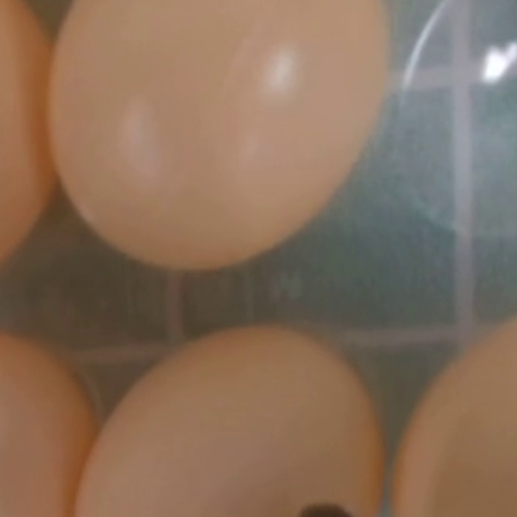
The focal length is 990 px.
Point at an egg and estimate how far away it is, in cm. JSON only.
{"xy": [216, 110], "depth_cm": 12.5}
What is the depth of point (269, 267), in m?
0.16
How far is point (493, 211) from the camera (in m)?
0.15
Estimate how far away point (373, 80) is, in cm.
13.0
